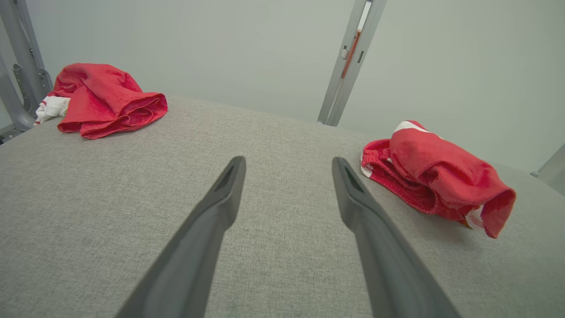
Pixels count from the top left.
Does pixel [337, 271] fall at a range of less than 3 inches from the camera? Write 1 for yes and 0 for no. 0
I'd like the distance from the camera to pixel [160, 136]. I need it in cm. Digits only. 30.3
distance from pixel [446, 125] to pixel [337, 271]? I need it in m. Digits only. 0.823
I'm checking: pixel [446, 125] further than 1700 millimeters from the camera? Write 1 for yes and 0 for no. 0
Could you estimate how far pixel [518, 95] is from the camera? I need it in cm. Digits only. 70.3
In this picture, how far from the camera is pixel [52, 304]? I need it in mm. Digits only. 137
